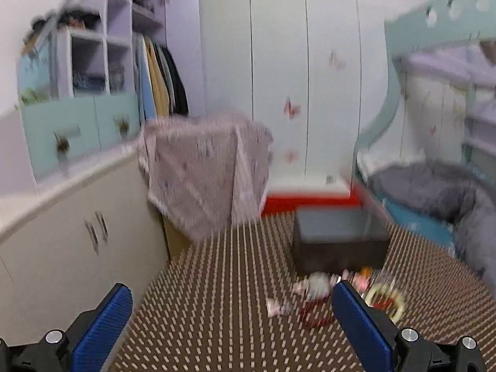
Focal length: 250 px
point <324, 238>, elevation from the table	7 cm.
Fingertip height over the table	15 cm.
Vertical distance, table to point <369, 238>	6 cm.
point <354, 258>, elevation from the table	3 cm.
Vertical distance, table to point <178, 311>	0 cm.
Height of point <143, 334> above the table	0 cm.
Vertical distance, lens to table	24 cm.
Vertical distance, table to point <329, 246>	5 cm.
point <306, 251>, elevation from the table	5 cm.
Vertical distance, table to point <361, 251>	4 cm.
